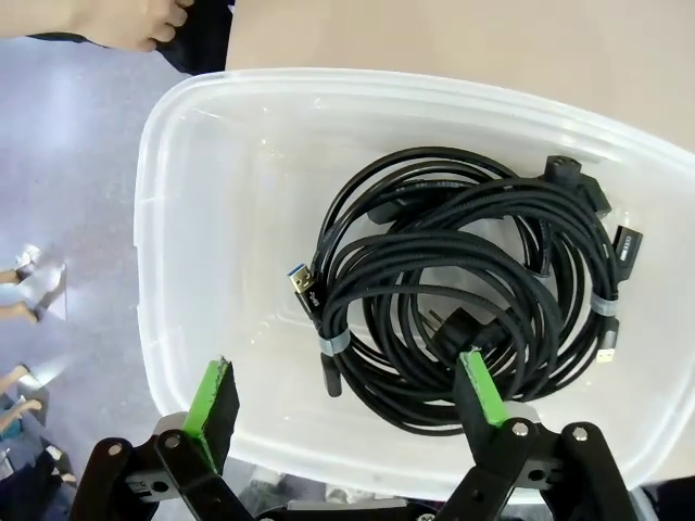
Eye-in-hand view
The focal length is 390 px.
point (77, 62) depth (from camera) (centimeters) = 117.5
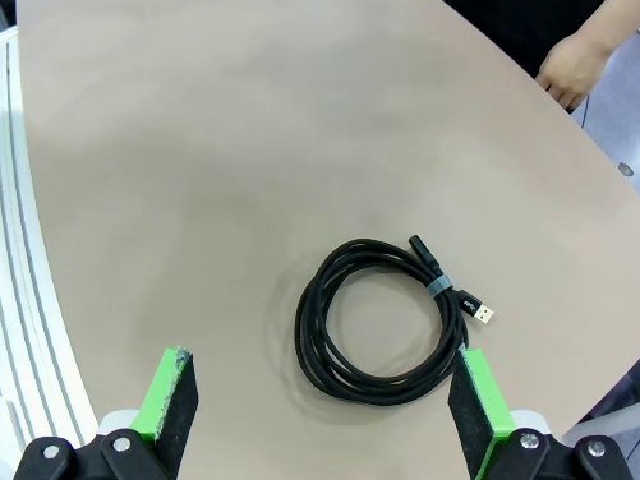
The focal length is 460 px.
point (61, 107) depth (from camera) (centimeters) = 46.9
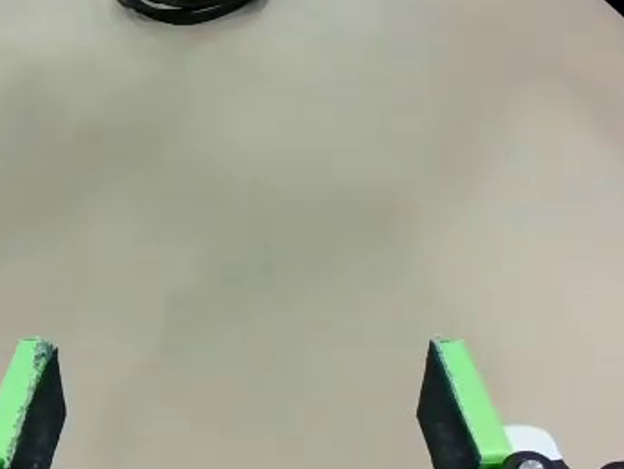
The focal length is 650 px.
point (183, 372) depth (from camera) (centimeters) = 34.4
